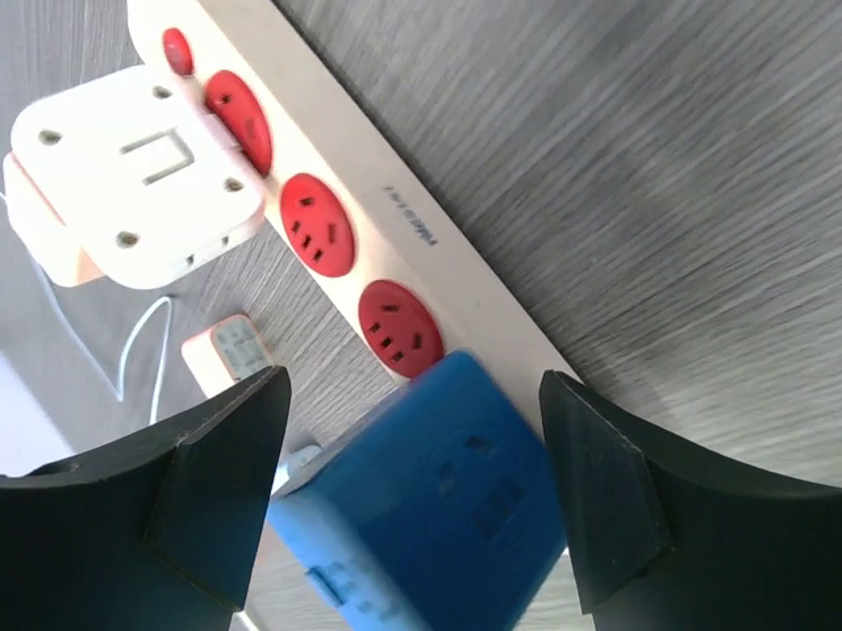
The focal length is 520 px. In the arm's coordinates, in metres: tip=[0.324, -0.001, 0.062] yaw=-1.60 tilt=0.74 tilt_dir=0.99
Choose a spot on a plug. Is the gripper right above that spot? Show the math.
Plug: pixel (434, 514)
Where the gripper would land: (413, 376)
Offset right in the picture ≈ 0.027 m
Offset up in the picture ≈ -0.013 m
Picture right, in the arm's axes = (cos(yaw), sin(yaw)) = (cos(-1.60), sin(-1.60)) = (-0.029, -1.000)
Picture up, in the arm's axes = (-sin(yaw), cos(yaw)) = (1.000, -0.029)
Move = offset right × picture right + offset up × picture up = 0.027 × (-0.029, -1.000) + (-0.013) × (1.000, -0.029) = (-0.014, -0.027) m
New position = tip + move = (0.324, -0.001) + (-0.014, -0.027) = (0.310, -0.028) m
Distance to move = √((-0.014)² + (-0.027)²) = 0.030 m
Lined up (within 0.02 m)? 0.030 ≥ 0.02, so no
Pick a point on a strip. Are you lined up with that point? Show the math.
Strip: pixel (434, 251)
Where the gripper would land: (413, 376)
Offset right in the picture ≈ -0.014 m, after correcting for the viewing angle (in raw pixels, the point is right of the landing spot)
Offset up in the picture ≈ 0.028 m
Picture right, in the arm's axes = (cos(yaw), sin(yaw)) = (cos(-1.60), sin(-1.60)) = (-0.029, -1.000)
Picture up, in the arm's axes = (-sin(yaw), cos(yaw)) = (1.000, -0.029)
Move = offset right × picture right + offset up × picture up = -0.014 × (-0.029, -1.000) + 0.028 × (1.000, -0.029) = (0.028, 0.013) m
New position = tip + move = (0.324, -0.001) + (0.028, 0.013) = (0.352, 0.012) m
Distance to move = √(0.028² + 0.013²) = 0.031 m
Lined up (within 0.02 m)? 0.031 ≥ 0.02, so no
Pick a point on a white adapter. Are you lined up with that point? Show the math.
White adapter: pixel (133, 172)
Where the gripper would land: (413, 376)
Offset right in the picture ≈ -0.087 m
Offset up in the picture ≈ 0.050 m
Picture right, in the arm's axes = (cos(yaw), sin(yaw)) = (cos(-1.60), sin(-1.60)) = (-0.029, -1.000)
Picture up, in the arm's axes = (-sin(yaw), cos(yaw)) = (1.000, -0.029)
Move = offset right × picture right + offset up × picture up = -0.087 × (-0.029, -1.000) + 0.050 × (1.000, -0.029) = (0.053, 0.086) m
New position = tip + move = (0.324, -0.001) + (0.053, 0.086) = (0.377, 0.085) m
Distance to move = √(0.053² + 0.086²) = 0.101 m
Lined up (within 0.02 m)? 0.101 ≥ 0.02, so no
